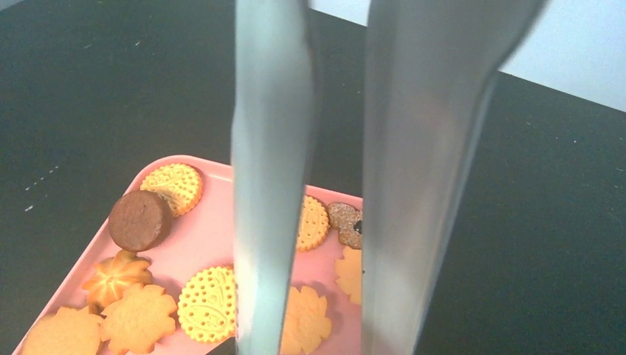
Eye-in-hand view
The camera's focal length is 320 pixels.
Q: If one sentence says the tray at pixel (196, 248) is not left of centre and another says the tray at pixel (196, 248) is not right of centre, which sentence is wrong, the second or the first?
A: the first
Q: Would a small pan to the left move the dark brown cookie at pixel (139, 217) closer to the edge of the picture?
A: no
